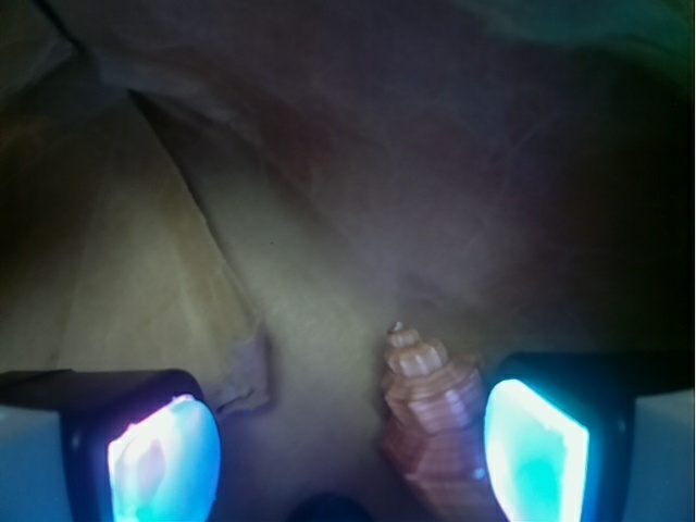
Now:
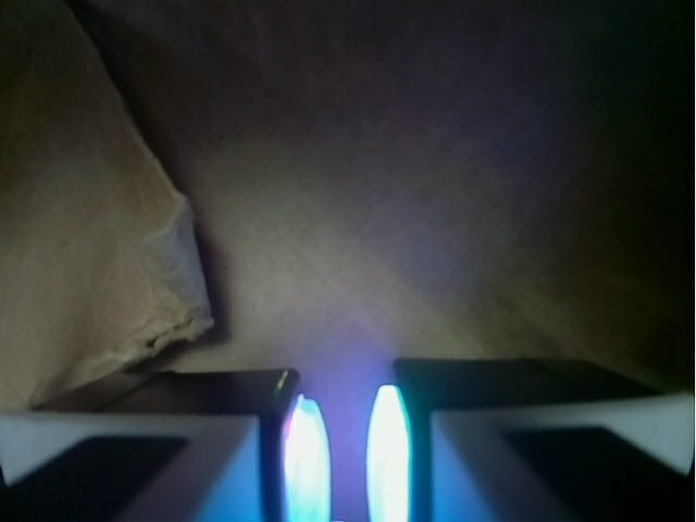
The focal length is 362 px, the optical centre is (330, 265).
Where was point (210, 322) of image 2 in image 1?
[266, 399]
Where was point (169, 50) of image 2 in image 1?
[232, 169]
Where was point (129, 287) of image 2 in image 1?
[200, 363]
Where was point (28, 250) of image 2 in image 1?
[113, 325]
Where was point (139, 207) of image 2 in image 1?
[210, 300]
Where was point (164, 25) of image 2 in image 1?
[229, 147]
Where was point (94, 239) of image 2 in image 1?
[171, 322]
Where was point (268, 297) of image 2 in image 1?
[304, 374]
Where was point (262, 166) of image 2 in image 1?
[304, 272]
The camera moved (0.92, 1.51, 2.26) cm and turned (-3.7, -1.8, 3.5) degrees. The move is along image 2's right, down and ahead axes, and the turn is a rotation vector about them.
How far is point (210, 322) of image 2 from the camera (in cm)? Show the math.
Match in image 1: (266, 399)
Lens distortion: small
Without the rotation = (266, 399) rotated by (3.7, 1.8, -3.5) degrees = (286, 376)
Shift in x = 286 - 210 = 76 px
Pixels from centre = 286 - 330 = -44 px
Depth = (focal length * move right - pixels from centre * move ahead) / shift = (362 * 0.92 - (-44) * 2.26) / 76 = (333.04 - (-99.44)) / 76 = 432.48 / 76 = 5.7 cm
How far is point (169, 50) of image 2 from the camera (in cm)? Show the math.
Match in image 1: (232, 169)
Lens distortion: too large to triangulate
Estimated depth: about 7.3 cm
